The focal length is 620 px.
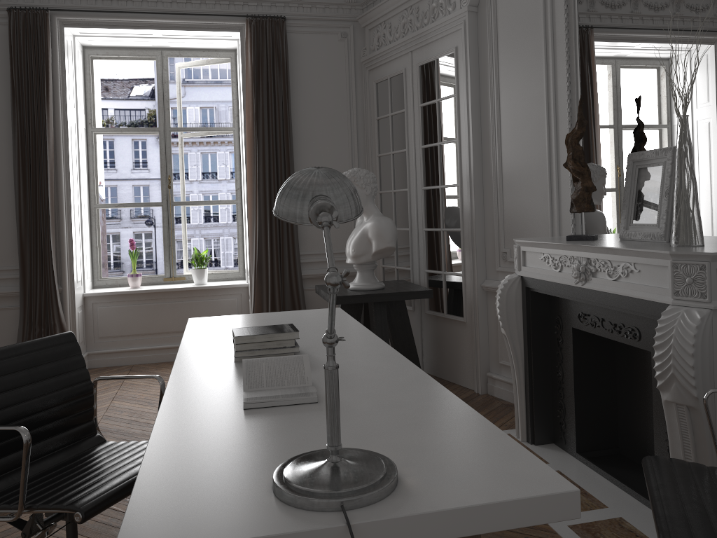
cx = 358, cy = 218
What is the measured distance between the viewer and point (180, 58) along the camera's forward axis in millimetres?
8917

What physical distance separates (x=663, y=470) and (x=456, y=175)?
9.91ft

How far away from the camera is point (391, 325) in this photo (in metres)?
4.76

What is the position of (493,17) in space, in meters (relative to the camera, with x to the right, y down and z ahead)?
(0.93, -1.38, 4.25)

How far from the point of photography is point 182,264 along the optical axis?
29.3 ft

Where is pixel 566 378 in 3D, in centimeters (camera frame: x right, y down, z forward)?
(111, 85, 329)

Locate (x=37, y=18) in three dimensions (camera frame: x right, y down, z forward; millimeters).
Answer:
(-2675, -1667, 5156)

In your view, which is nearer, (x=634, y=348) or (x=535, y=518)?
(x=535, y=518)

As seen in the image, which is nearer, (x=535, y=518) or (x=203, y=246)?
(x=535, y=518)

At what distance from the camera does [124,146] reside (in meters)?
8.71

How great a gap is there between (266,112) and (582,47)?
2.95m

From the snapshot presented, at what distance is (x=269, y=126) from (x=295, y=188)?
13.9 ft

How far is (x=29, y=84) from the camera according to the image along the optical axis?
5.14 meters

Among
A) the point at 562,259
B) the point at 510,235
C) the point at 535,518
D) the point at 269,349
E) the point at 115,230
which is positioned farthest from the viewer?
the point at 115,230

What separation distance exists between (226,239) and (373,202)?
4.83 meters

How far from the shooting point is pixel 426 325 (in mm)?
5025

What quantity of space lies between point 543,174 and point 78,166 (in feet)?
13.4

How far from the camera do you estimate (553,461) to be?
3206 mm

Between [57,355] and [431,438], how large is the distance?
1426 millimetres

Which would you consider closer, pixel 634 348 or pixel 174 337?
pixel 634 348

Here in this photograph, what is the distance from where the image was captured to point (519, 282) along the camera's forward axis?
347cm

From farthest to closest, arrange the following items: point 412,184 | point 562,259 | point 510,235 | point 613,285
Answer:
point 412,184, point 510,235, point 562,259, point 613,285

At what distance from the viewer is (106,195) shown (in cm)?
860
